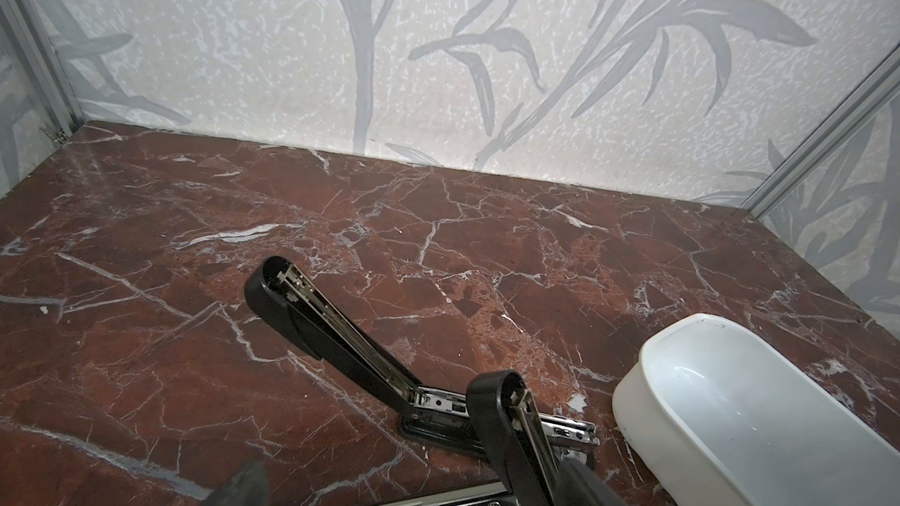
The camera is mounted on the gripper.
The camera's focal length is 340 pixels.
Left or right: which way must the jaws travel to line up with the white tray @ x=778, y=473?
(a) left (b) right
b
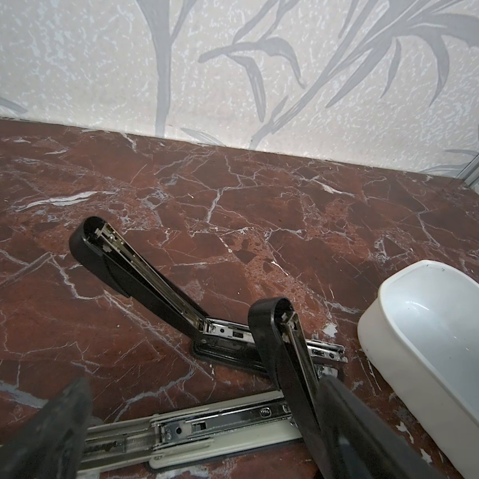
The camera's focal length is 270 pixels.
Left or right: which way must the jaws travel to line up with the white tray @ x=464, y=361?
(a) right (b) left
a
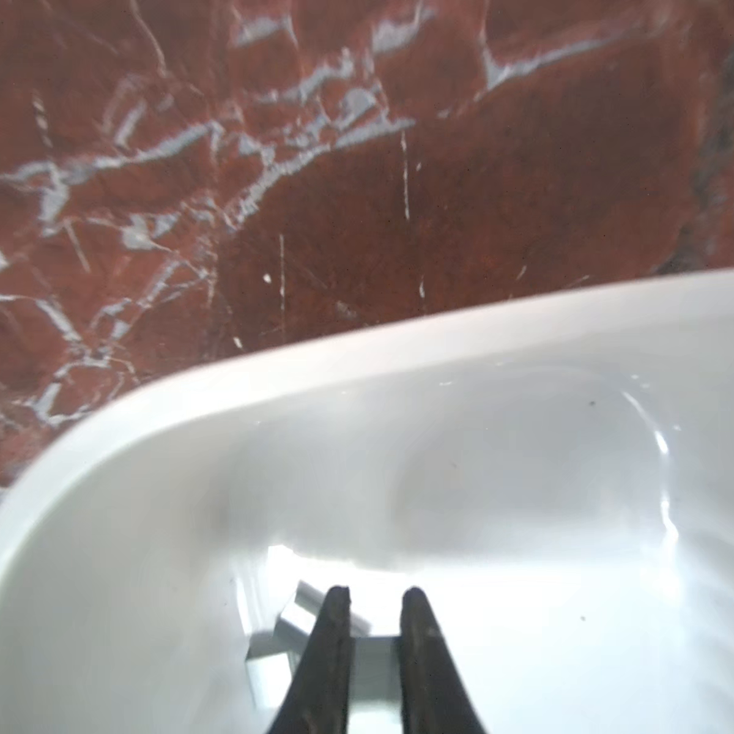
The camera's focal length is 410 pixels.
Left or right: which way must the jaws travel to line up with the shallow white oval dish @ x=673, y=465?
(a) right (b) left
a
